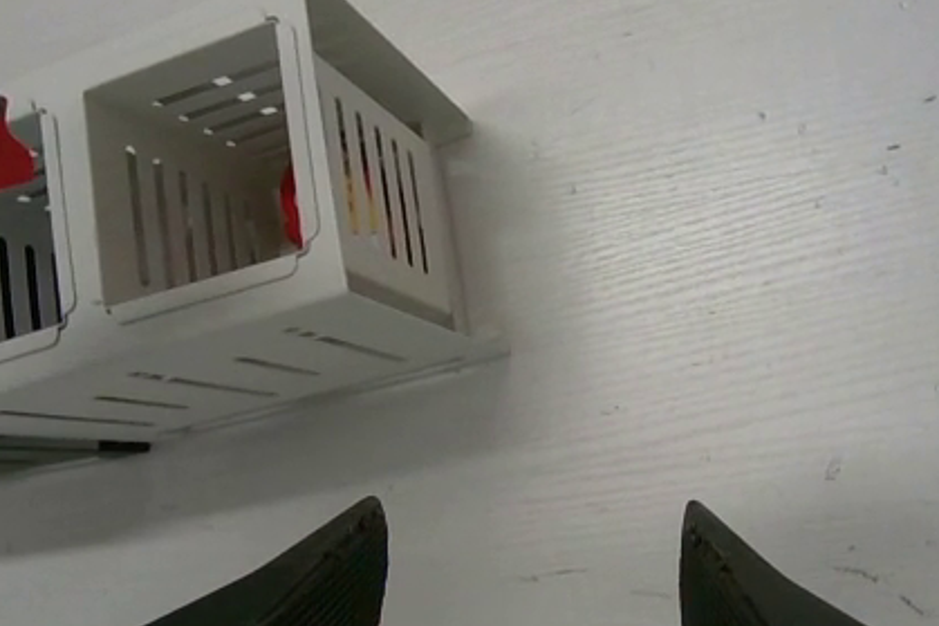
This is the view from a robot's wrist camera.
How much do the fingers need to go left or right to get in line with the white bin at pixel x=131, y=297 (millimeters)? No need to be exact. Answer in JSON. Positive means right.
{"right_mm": -138}

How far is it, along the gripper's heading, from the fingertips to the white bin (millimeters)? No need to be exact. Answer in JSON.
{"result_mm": 131}

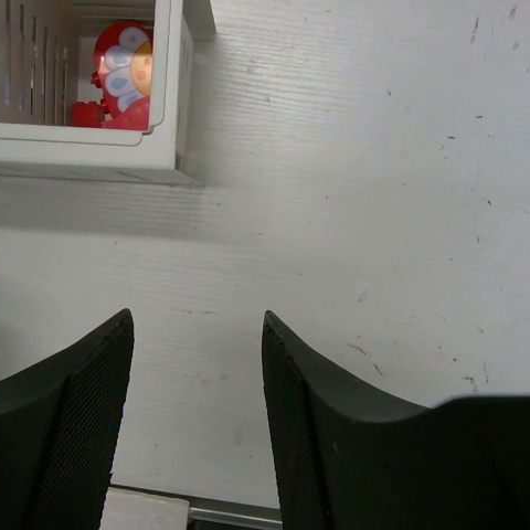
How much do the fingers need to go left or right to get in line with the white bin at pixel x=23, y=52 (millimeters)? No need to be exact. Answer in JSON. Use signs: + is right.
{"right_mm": -90}

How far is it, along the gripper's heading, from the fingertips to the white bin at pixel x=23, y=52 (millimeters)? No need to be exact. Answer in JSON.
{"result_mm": 138}

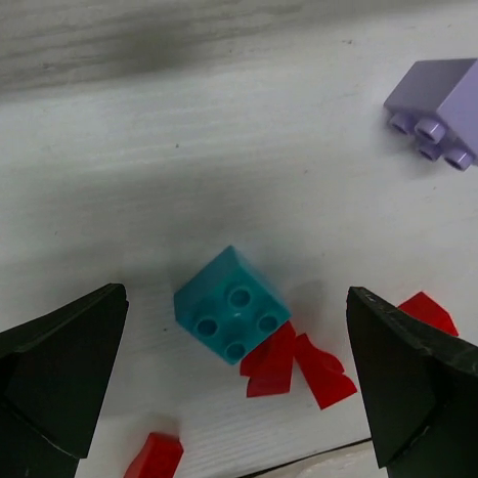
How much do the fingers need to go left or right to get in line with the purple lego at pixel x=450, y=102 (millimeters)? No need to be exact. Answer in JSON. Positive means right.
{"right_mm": 67}

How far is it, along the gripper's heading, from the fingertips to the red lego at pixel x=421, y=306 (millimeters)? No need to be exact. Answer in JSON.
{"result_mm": 14}

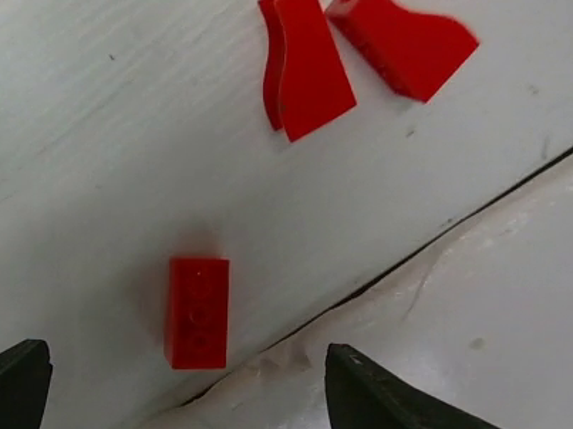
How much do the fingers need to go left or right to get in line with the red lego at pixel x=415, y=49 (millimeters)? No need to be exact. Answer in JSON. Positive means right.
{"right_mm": 57}

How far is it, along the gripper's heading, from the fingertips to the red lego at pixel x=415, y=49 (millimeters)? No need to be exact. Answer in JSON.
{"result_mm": 50}

